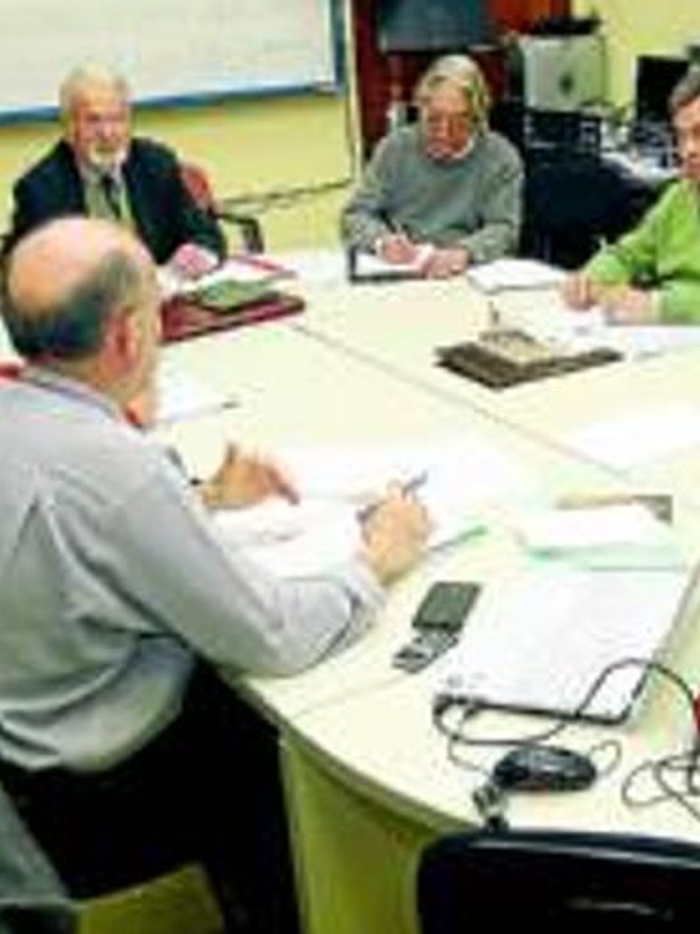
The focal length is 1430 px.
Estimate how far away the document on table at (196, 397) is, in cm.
258.2
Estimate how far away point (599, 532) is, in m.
1.89
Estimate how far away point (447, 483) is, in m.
2.19
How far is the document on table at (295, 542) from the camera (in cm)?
196.5
